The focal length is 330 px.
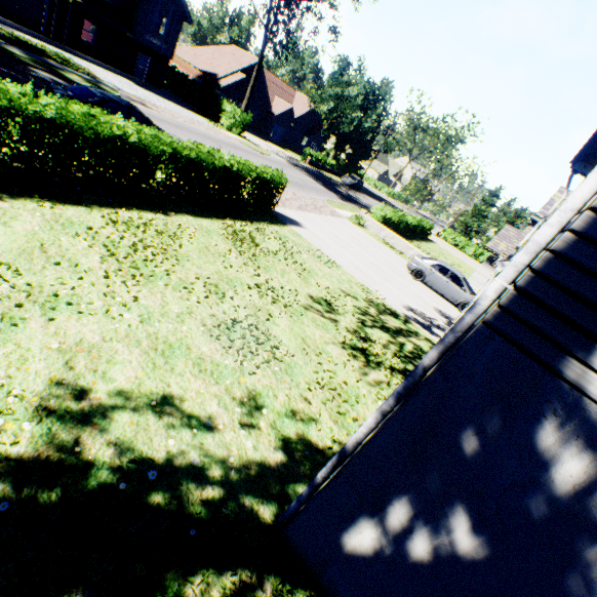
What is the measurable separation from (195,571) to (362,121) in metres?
52.8

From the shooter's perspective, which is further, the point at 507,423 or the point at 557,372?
the point at 507,423

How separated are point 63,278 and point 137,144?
512 centimetres

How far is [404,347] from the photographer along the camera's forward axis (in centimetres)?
1064

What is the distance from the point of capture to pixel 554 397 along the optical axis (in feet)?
7.98

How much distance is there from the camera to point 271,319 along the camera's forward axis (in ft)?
26.2

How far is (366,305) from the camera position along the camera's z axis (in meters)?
12.0

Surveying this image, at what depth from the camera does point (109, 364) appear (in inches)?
188

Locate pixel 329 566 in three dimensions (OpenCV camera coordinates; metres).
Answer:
(0.34, 2.95, 3.73)

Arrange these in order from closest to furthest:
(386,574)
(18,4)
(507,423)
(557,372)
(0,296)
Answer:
(557,372) < (507,423) < (386,574) < (0,296) < (18,4)

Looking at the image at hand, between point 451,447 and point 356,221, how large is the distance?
74.2 feet

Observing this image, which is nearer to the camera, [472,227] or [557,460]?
[557,460]

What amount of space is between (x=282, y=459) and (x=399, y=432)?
253 cm

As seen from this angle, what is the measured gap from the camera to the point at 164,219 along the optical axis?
9.48 m

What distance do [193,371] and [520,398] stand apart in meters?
4.52

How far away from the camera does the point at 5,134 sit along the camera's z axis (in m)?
7.36

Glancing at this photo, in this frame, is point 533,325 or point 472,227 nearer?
point 533,325

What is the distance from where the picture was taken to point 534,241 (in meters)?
2.40

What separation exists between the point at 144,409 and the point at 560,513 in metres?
4.49

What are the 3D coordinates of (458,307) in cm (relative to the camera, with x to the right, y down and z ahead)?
(862, 44, 1807)

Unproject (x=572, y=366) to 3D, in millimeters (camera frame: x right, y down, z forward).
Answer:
(1900, 468, 2351)

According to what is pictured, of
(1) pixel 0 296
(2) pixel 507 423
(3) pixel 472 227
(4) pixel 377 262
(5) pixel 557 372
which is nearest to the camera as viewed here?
(5) pixel 557 372

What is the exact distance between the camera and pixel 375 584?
344 cm
